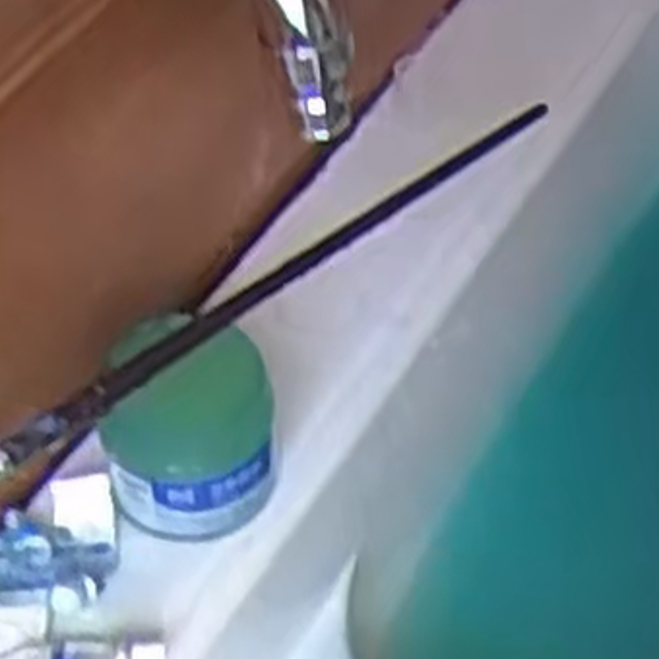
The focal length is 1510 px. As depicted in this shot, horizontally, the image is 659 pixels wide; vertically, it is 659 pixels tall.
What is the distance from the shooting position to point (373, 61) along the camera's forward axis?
794mm

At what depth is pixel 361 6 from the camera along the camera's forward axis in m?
0.754

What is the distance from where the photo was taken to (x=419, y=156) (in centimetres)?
67.2

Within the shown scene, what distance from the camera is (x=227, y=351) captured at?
0.494 meters

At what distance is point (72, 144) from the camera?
1.662ft

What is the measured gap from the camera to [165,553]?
50.8 cm

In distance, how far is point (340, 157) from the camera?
25.11 inches

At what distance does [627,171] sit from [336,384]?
0.332 meters

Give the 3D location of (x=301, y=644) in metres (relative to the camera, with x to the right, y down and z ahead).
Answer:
(-0.010, 0.115, 0.552)

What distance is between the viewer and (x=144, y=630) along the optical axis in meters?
0.491

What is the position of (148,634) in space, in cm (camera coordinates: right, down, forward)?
(-5.8, 9.8, 48.6)

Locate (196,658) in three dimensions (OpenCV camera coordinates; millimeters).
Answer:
(-43, 108, 498)

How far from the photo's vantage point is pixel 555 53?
30.35 inches
